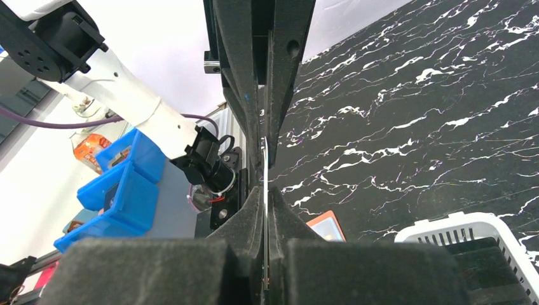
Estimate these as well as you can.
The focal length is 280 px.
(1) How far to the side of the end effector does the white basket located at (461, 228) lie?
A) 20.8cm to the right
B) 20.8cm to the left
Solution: A)
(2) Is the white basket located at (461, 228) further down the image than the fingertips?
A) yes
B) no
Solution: A)
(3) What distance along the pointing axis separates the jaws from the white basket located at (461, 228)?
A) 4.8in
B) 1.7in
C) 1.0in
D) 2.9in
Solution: B)
